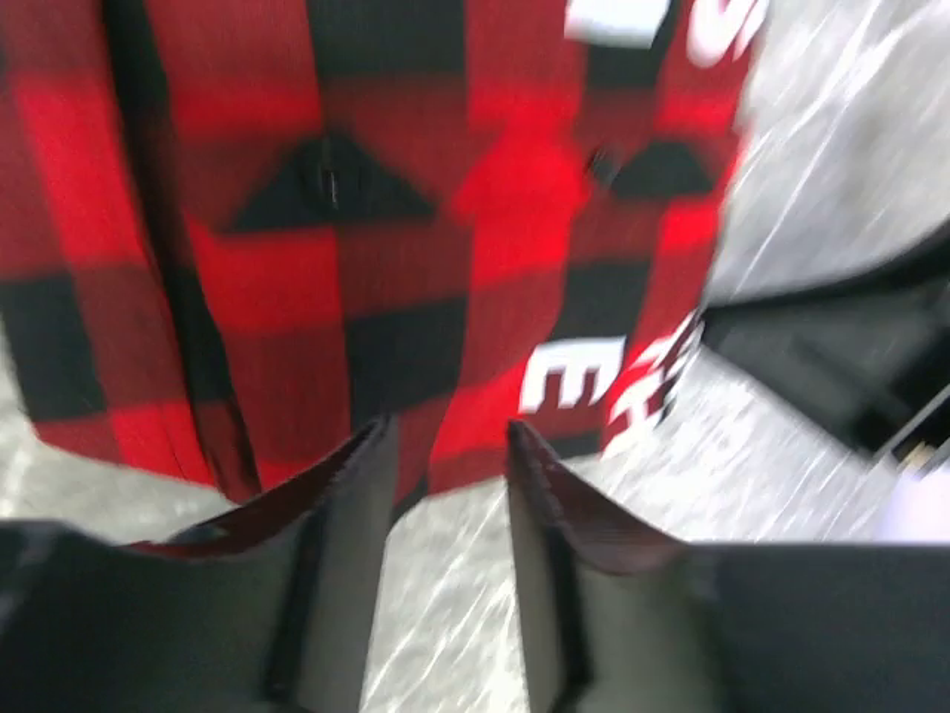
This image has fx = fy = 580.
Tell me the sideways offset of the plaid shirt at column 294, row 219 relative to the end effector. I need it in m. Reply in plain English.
The horizontal offset in the image from the tool tip to the plaid shirt is 0.037 meters to the left.
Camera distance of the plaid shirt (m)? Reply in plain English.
The plaid shirt sits 0.139 meters from the camera.
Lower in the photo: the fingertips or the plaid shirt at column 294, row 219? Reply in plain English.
In the photo, the fingertips appear lower than the plaid shirt at column 294, row 219.
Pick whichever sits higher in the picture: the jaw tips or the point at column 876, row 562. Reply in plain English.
In the picture, the jaw tips appear higher than the point at column 876, row 562.
